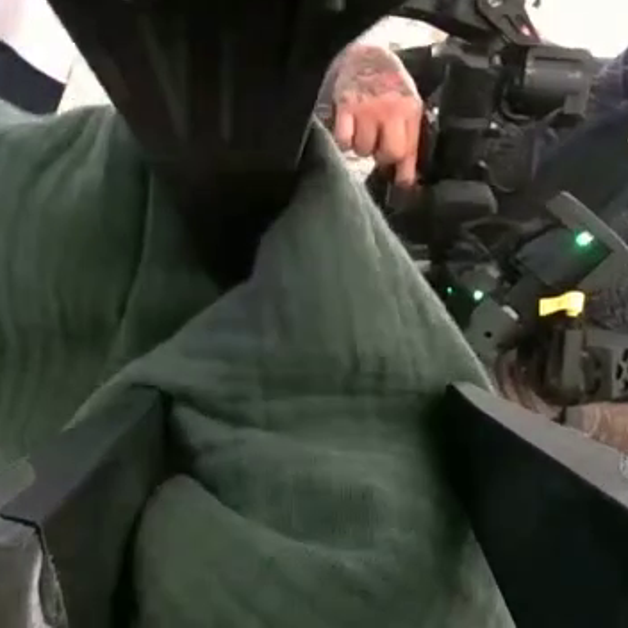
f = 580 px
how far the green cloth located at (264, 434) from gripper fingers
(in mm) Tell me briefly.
The Euclidean distance from the gripper fingertips to the green cloth located at (264, 434) is 20mm.
